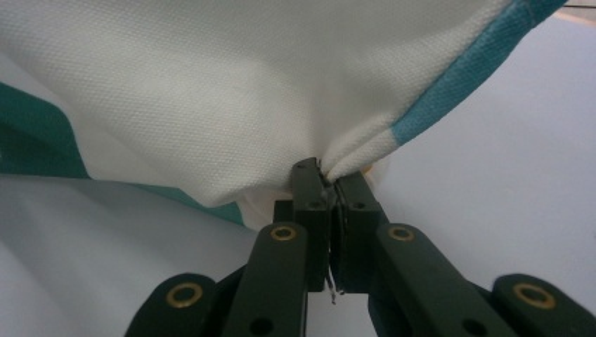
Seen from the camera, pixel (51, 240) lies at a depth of 14.3 cm.
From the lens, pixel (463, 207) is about 15.1 cm away.
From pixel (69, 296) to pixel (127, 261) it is 2.5 cm.
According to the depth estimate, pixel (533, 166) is 16.5 cm from the camera.
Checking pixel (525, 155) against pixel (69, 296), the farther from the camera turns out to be pixel (525, 155).
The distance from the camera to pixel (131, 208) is 15.3 cm.
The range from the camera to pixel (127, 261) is 13.6 cm.
